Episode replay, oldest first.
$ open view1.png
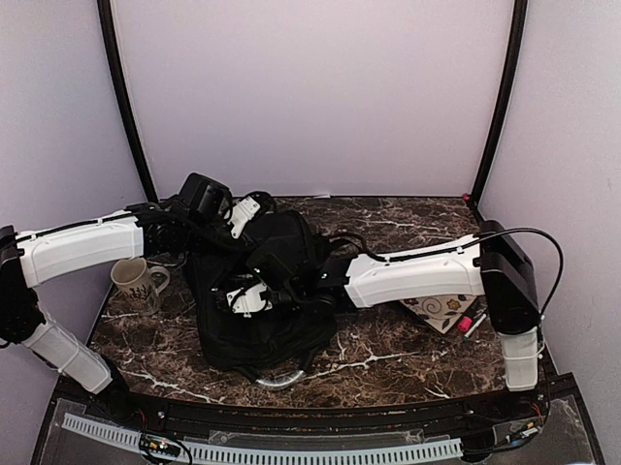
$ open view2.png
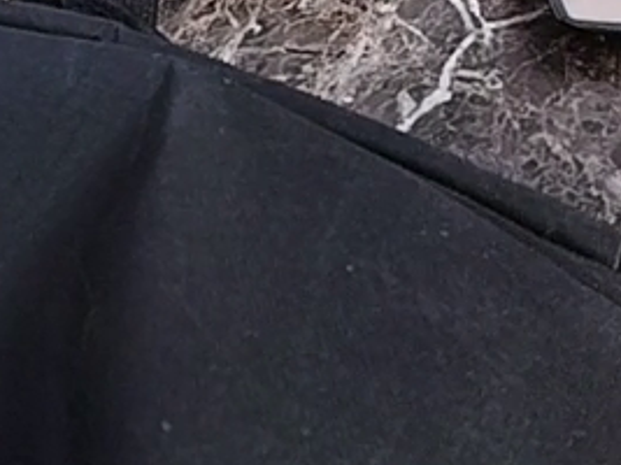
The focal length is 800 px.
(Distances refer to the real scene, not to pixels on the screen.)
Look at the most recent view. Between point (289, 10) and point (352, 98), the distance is 5.3 centimetres.
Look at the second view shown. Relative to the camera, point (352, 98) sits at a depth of 33.1 centimetres.
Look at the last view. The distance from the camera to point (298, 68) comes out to 33.5 centimetres.
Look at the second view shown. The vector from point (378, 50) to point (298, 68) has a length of 3.7 centimetres.
